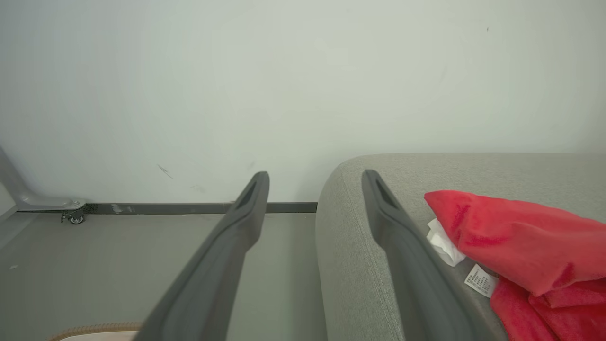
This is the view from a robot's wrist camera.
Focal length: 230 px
Is it point 405,220 or point 391,27 that's closer to the camera? point 405,220
Who is nearer to the camera, point 164,238 or point 461,77? point 461,77
Between point 174,135 and point 548,276, which is nearer the lens? point 548,276
Estimate the camera's range to point 92,44. 55.0 cm
